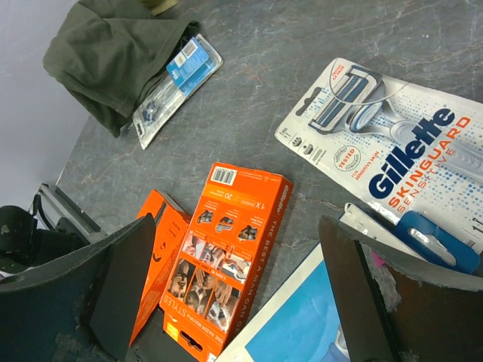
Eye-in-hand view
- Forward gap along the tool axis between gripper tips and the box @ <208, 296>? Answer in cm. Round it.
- 2 cm
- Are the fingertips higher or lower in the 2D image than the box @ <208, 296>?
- higher
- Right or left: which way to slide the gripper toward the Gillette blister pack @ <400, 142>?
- right
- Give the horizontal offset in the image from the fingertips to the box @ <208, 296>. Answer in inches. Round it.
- 1 in to the left
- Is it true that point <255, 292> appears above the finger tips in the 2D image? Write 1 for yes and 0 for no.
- 0
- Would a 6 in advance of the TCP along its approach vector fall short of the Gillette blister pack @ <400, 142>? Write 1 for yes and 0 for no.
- 0
